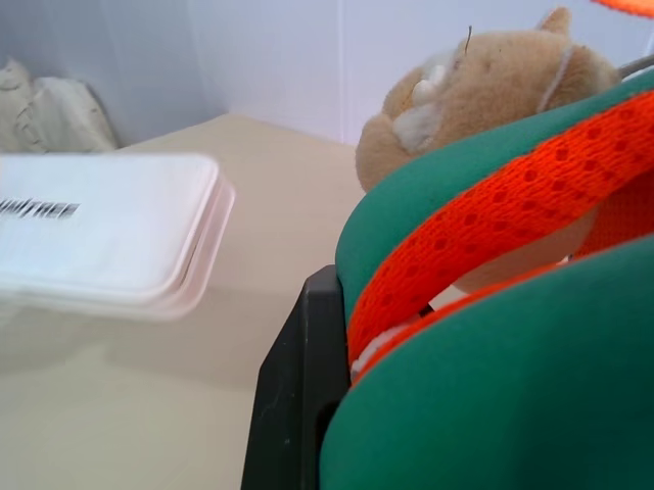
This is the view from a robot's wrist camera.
[INFO] camera depth of the spot at [502, 363]: 50 mm
[INFO] camera depth of the spot at [25, 118]: 921 mm
[INFO] camera depth of the spot at [419, 313]: 64 mm
[INFO] camera depth of the spot at [385, 141]: 133 mm
[INFO] camera depth of the spot at [620, 181]: 62 mm
[INFO] camera depth of the spot at [419, 383]: 54 mm
[INFO] true distance the spot at [25, 118] to the spot at [419, 313]: 1148 mm
